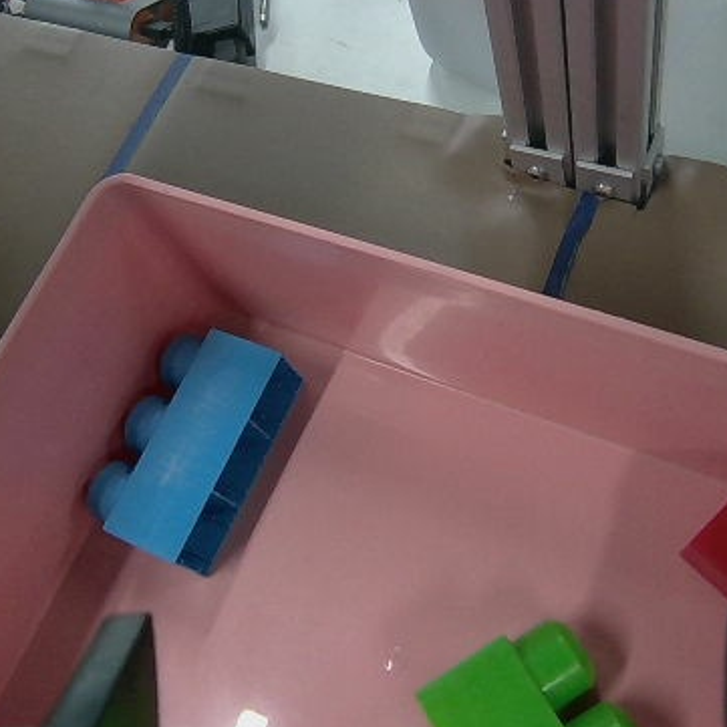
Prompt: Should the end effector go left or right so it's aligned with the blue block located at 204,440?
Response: left

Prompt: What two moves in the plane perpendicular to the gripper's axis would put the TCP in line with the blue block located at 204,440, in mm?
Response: 79 mm left, 27 mm down

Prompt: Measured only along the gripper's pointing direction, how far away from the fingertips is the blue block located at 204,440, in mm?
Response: ~222 mm

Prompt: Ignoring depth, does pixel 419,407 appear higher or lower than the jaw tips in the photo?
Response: higher

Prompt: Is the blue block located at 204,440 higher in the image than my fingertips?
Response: yes

